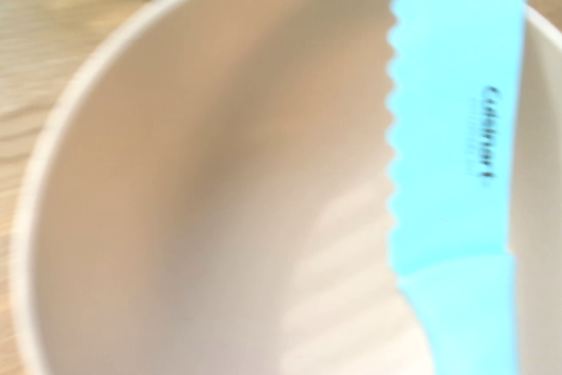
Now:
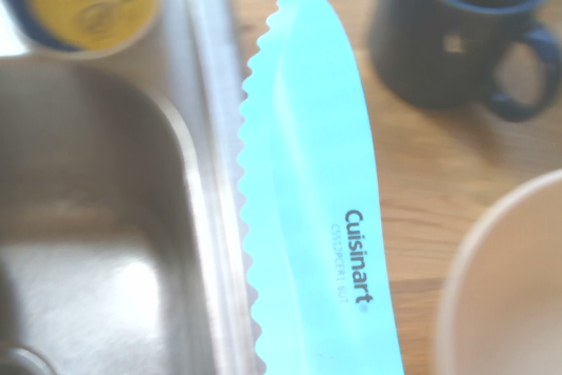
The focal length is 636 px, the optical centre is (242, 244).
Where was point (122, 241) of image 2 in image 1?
out of view
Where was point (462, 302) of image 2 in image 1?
[75, 236]
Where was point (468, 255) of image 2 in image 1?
[41, 178]
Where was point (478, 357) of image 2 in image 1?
[166, 275]
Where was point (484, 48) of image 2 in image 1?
out of view
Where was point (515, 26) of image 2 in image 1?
out of view
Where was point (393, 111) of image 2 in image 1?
out of view
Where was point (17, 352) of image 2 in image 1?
out of view
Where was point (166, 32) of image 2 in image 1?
out of view
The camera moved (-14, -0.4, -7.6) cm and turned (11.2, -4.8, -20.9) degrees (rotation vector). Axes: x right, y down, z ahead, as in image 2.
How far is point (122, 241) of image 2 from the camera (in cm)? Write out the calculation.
Match in image 1: out of view, so can't triangulate
Depth by eye ≈ 53.1 cm
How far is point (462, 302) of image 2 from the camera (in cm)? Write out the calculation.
Match in image 1: (75, 236)
Lens distortion: small
Without the rotation = (75, 236) rotated by (-11.2, 4.8, 20.9) degrees = (120, 308)
Parallax in x = 120 − 462 = -342 px
Pixels from centre = 120 − 242 = -122 px
Depth = (focal length × move right − pixels from centre × move ahead) ÷ parallax = (636 × (-14) − (-122) × (-7.6)) ÷ (-342) = (-8904 − 927.2) ÷ (-342) = -9831.2 ÷ (-342) = 28.7 cm
